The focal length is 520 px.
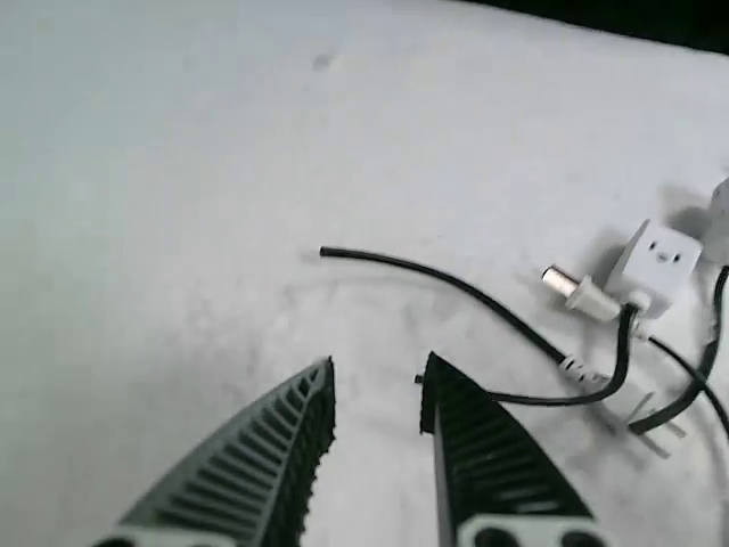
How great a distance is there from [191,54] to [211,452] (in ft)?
0.765

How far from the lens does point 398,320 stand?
207mm

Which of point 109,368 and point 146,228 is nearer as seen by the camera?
point 109,368

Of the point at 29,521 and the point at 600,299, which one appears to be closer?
the point at 29,521

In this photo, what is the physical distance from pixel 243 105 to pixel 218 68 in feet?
0.093

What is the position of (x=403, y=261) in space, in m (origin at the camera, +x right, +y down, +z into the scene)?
(0.021, -0.003, 0.217)

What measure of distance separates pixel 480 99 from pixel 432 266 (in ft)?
0.339

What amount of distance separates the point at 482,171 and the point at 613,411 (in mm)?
118

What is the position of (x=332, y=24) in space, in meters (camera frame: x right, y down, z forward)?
(-0.013, -0.134, 0.287)

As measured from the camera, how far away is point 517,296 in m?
0.216

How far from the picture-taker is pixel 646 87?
28.3 cm

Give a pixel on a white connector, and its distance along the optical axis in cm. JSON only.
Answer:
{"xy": [575, 292], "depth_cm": 21.5}

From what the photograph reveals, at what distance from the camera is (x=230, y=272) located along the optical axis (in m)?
0.211

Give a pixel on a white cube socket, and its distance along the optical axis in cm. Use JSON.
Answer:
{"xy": [652, 260], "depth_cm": 21.3}

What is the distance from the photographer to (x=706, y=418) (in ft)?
0.652

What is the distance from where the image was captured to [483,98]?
0.268 meters

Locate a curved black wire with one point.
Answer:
[458,284]

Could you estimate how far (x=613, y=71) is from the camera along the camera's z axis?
286 mm

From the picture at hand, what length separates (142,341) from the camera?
194mm
